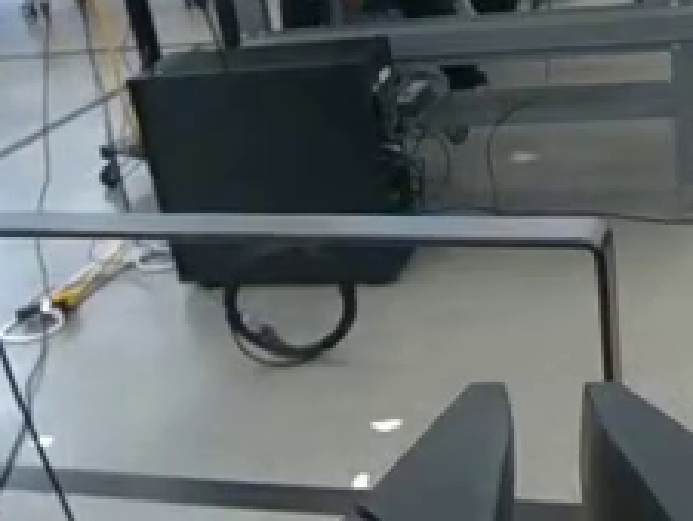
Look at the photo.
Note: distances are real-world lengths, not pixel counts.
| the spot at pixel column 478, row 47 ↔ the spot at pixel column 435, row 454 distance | 7.2 ft |
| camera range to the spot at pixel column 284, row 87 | 7.0 ft |
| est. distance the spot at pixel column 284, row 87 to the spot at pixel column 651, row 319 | 3.0 ft |
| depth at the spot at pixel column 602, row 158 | 9.2 ft |
